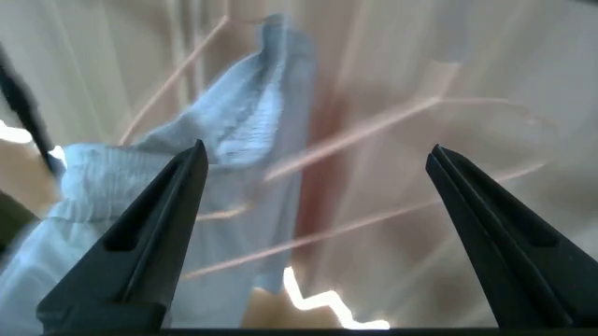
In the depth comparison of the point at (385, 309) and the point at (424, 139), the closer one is the point at (424, 139).
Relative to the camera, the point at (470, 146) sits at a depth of 56.2 centimeters.
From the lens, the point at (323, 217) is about 89.3 centimeters away.
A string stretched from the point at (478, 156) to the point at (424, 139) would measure 10.5 centimeters.
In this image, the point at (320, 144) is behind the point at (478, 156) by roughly 11.4 centimeters.
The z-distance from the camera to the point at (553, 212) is 60.2 centimeters.
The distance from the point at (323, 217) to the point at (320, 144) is 28.9 centimeters.
